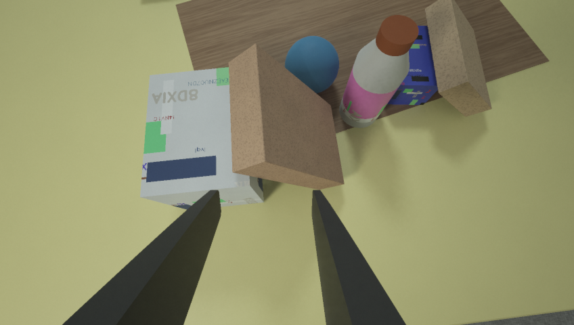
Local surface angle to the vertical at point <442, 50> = 40°
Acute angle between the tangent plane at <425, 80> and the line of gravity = 90°
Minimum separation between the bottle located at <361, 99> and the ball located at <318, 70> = 17 mm
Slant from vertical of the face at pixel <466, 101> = 0°
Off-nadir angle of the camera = 17°
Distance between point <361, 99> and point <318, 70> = 59 mm
